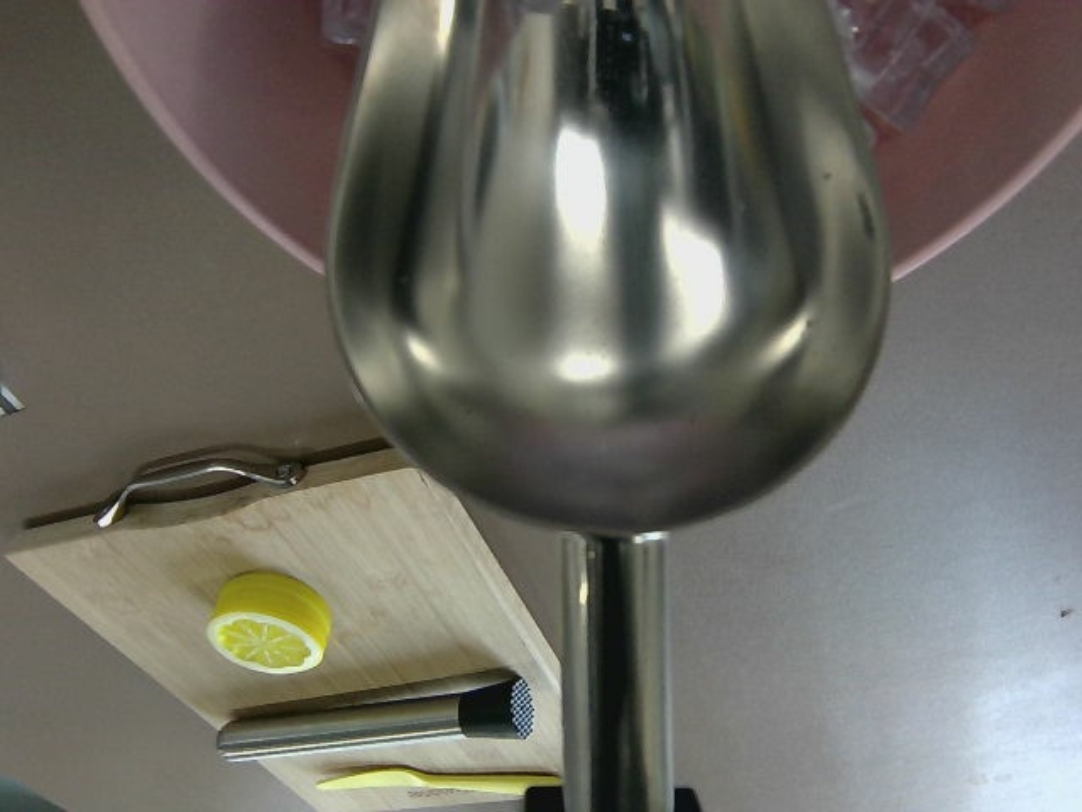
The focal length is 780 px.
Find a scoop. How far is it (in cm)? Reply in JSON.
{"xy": [606, 257], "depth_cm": 10.6}
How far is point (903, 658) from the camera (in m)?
0.439
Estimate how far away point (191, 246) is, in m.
0.293
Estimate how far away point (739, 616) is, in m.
0.423
